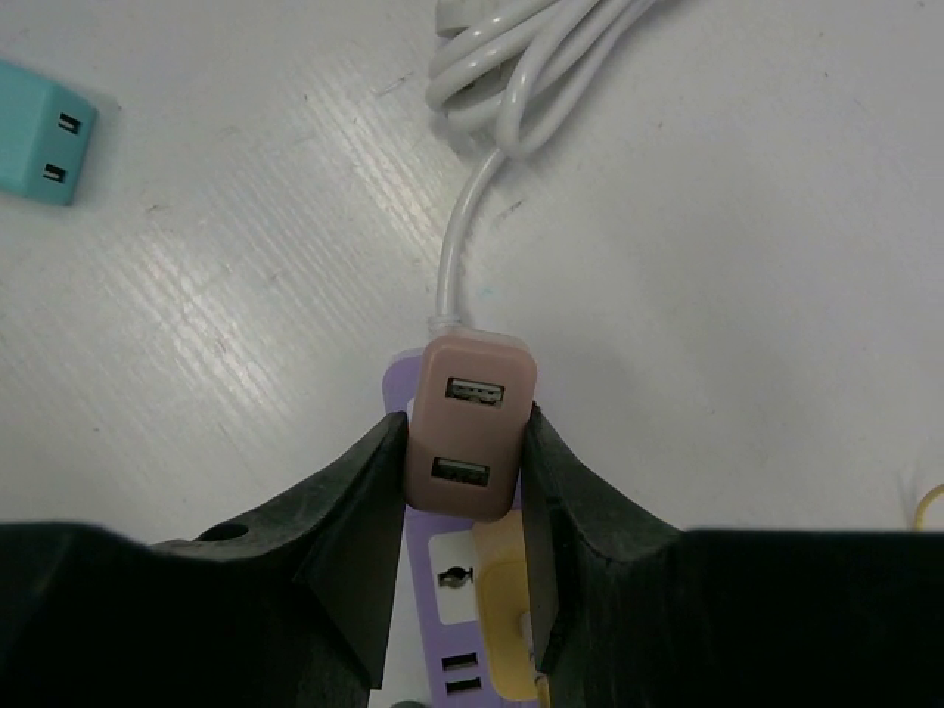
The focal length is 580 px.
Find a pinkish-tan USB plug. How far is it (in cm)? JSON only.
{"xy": [462, 428], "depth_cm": 12.5}
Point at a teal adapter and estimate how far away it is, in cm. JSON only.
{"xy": [37, 148], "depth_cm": 18.8}
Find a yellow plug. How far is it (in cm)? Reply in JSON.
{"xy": [509, 627], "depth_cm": 3.0}
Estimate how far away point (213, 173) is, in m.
0.215
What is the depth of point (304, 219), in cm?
21.9
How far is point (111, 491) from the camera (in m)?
0.221
